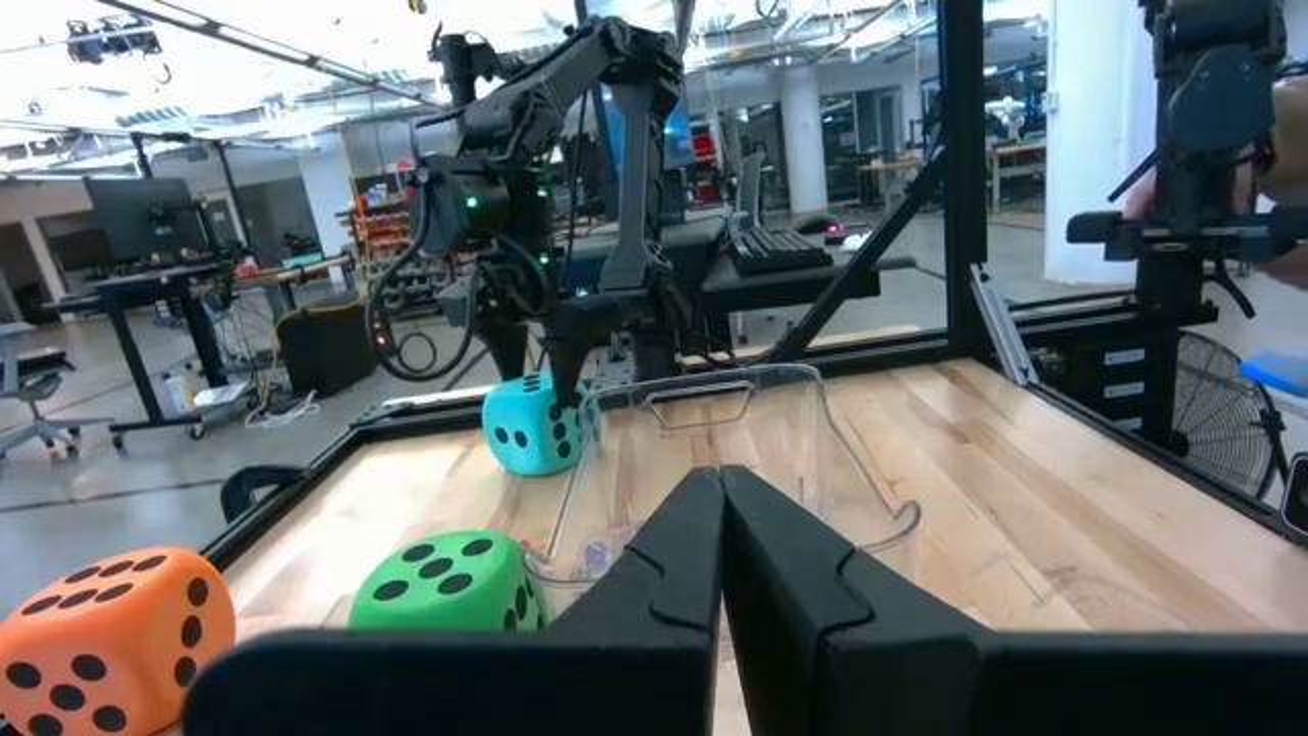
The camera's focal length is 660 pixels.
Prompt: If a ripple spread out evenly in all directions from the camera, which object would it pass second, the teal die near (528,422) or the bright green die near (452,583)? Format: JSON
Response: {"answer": "the teal die"}

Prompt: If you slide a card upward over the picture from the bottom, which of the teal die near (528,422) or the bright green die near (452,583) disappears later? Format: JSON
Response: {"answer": "the teal die"}

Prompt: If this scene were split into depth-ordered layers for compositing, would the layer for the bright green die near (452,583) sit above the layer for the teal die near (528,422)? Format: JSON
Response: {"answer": "yes"}

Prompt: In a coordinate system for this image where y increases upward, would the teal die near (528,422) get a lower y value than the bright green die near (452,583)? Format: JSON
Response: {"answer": "no"}

